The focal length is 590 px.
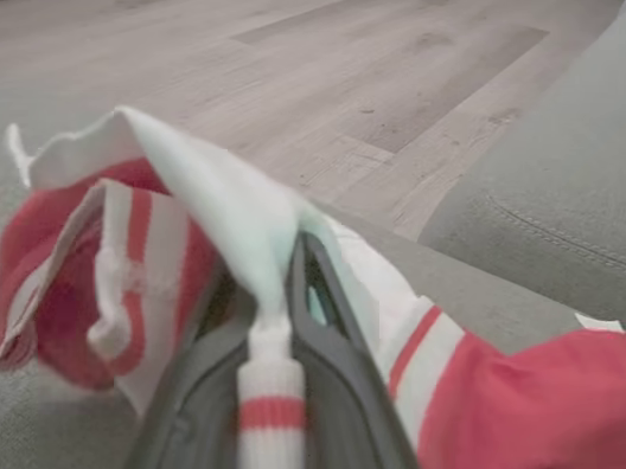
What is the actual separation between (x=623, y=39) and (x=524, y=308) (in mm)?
709

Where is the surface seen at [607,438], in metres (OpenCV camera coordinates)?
(0.080, 0.056, 0.167)

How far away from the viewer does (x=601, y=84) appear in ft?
2.229

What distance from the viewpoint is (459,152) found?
126.6 centimetres

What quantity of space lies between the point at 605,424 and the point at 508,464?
0.030 metres

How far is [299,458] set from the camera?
6.9cm

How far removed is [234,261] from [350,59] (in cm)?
166.0

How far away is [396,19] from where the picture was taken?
6.617 ft

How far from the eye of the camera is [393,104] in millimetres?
1437

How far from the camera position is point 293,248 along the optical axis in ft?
0.306

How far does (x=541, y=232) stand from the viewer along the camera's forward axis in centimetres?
47.3

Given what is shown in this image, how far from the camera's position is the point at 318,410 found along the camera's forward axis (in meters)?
0.071

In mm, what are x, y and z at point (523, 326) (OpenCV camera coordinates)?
(109, 48, 314)

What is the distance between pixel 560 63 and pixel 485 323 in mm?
1722

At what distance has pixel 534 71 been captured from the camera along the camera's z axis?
5.654 feet

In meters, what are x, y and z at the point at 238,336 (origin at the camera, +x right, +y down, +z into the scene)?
(-0.010, 0.014, 0.077)

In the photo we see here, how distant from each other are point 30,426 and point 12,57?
4.969 ft

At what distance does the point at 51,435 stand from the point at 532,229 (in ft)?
1.262
